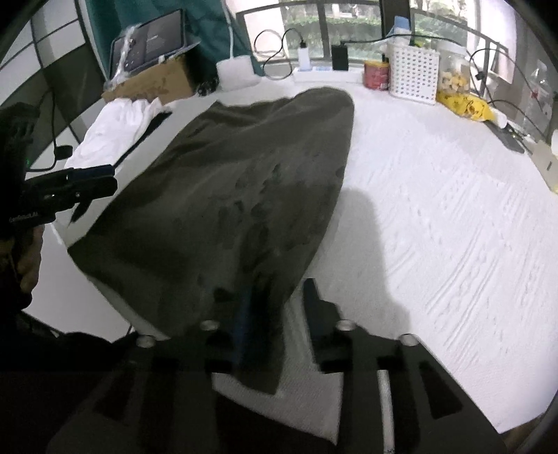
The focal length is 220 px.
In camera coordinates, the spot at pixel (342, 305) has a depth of 0.129 m.
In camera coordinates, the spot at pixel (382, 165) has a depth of 0.198 m.
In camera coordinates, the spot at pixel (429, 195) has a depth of 0.164 m.
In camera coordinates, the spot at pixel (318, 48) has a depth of 1.418 m.
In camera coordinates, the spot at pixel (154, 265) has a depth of 0.155 m.
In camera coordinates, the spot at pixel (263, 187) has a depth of 0.189 m.
